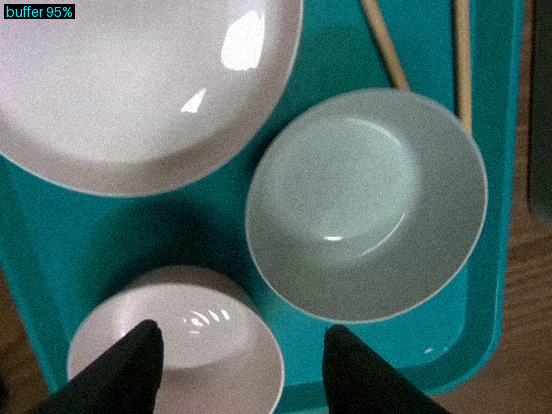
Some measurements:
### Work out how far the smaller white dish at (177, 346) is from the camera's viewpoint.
0.245 m

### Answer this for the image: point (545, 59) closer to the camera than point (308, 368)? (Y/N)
Y

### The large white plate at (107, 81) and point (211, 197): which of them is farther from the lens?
point (211, 197)

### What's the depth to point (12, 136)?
0.187 m

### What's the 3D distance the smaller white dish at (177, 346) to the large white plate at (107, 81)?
0.172 m

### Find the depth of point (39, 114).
0.194 m

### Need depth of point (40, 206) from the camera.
0.215 m

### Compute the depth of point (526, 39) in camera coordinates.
0.220 m

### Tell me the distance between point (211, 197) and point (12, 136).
0.113 m

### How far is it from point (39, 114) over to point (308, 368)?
0.239 m

